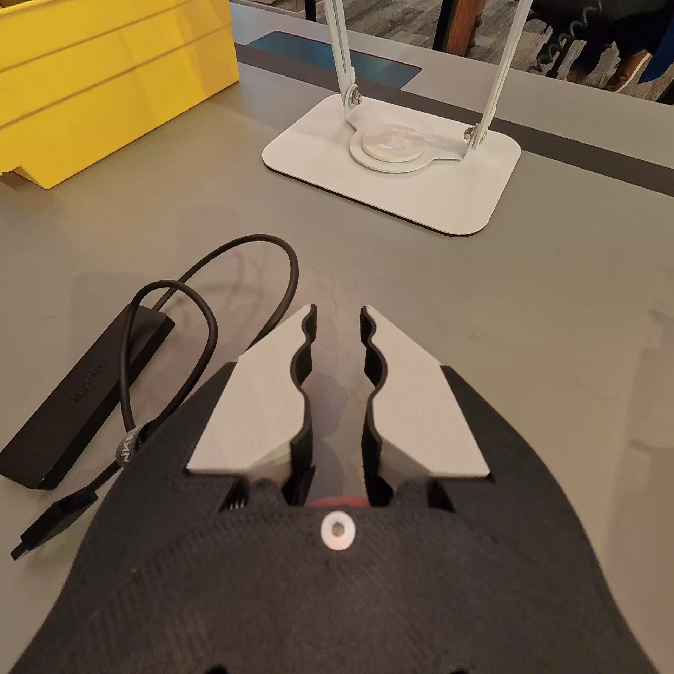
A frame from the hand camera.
1. If I drew a straight line from the grey table at pixel (510, 328) to the black hub at pixel (83, 397), how long would it be?
(a) 0.145 m
(b) 0.265 m
b
2. If I drew a straight line from the spot at (153, 51) to the spot at (620, 81), how long would it be?
(a) 0.967 m
(b) 4.303 m
(c) 2.616 m
(d) 1.590 m
c
3. If I drew a straight line from the spot at (267, 389) to the spot at (283, 417), how long would it be? Measure in m.
0.012 m.
4. If I drew a straight line from the spot at (669, 595) to the spot at (256, 251), how long would it be?
(a) 0.808 m
(b) 0.490 m
(c) 0.297 m
(d) 1.333 m
c
5. More than 0.1 m between the camera and the grey table at pixel (510, 328)?
(a) No
(b) Yes
b
